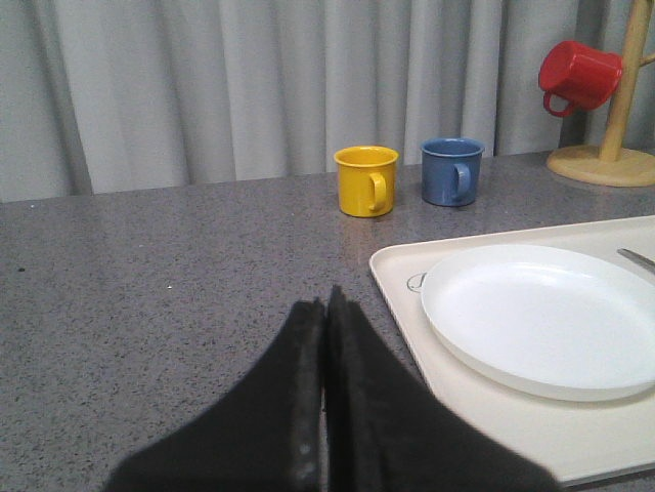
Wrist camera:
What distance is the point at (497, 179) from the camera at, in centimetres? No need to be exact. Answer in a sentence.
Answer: Along the camera's viewing axis, the point at (497, 179) is 69 centimetres out.
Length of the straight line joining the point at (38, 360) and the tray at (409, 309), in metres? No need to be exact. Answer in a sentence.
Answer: The estimated distance from the tray at (409, 309) to the point at (38, 360) is 0.29 metres.
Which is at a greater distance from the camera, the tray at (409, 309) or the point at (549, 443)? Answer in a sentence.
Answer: Measured from the camera, the farther of the tray at (409, 309) and the point at (549, 443) is the tray at (409, 309).
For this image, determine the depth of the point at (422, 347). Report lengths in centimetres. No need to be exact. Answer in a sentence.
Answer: The z-distance from the camera to the point at (422, 347) is 37 centimetres.
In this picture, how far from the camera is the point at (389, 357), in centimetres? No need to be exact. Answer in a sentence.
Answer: From the lens, the point at (389, 357) is about 9 centimetres away.
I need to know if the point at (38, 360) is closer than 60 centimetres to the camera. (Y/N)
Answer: Y
